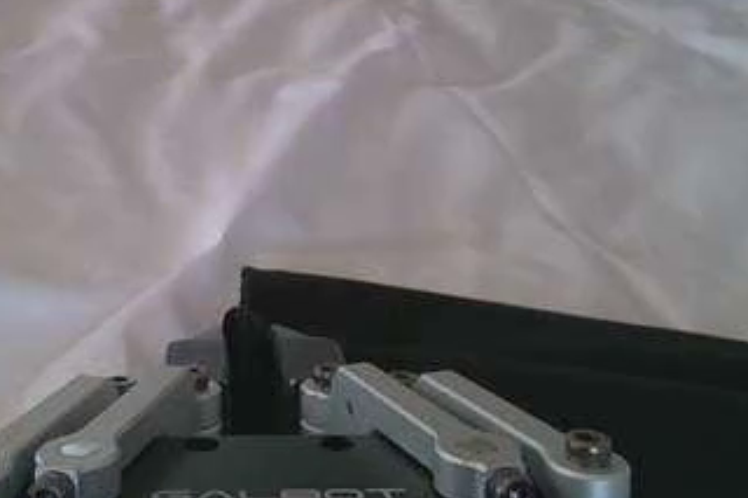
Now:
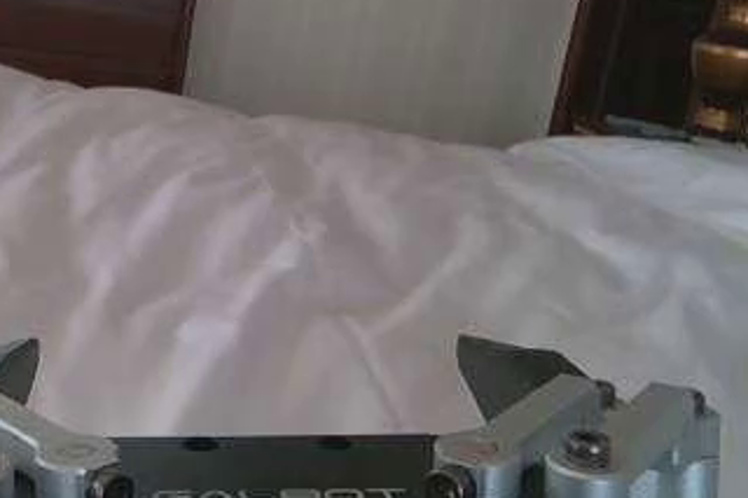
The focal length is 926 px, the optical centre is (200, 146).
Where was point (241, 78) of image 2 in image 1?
out of view
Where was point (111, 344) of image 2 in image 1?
[210, 101]
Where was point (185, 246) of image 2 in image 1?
[278, 35]
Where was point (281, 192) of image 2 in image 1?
out of view
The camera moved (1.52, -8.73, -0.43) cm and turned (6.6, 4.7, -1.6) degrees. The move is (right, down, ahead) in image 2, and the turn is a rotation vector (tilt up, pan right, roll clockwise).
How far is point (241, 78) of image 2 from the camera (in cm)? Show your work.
Same point in image 1: out of view, so can't triangulate
Depth ≈ 357.1 cm
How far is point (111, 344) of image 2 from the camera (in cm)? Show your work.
Same point in image 1: (210, 101)
Lens distortion: small
Without the rotation = (210, 101) rotated by (-6.6, -4.7, 1.6) degrees = (134, 207)
Parallax in y = 207 - 344 = -137 px
Pixels from centre = 207 - 146 = 61 px
Depth = (focal length × move down - pixels from centre × move ahead) / parallax = (926 × (-8.73) - 61 × (-0.43)) / (-137) = (-8083.98 - (-26.23)) / (-137) = -8057.75 / (-137) = 58.8 cm
